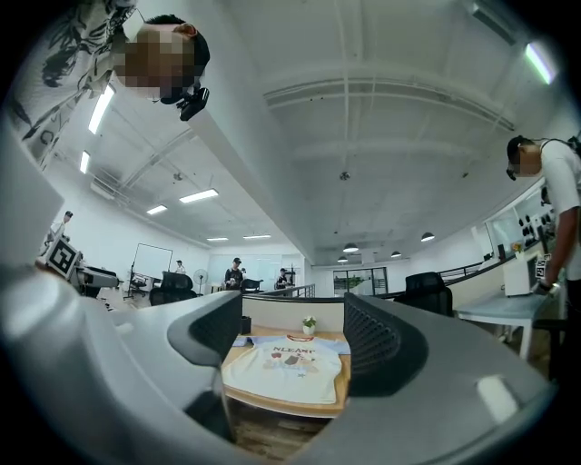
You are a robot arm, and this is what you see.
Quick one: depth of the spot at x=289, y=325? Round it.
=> roughly 1.0 m
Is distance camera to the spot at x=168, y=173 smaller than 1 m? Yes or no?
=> no
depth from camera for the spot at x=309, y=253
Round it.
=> roughly 5.3 m
